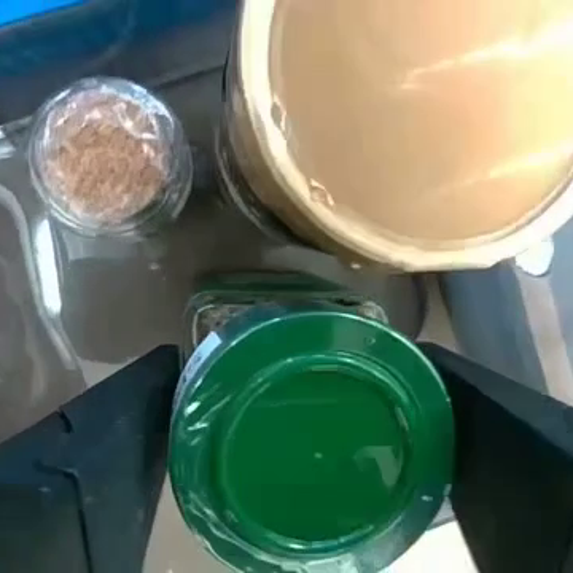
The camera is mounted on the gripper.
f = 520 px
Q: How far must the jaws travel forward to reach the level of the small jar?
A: Approx. 2.5 cm
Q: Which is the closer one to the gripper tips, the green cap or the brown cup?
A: The green cap
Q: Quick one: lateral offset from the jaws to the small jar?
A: Left 4.5 cm
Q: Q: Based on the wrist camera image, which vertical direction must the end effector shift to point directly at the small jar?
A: Up
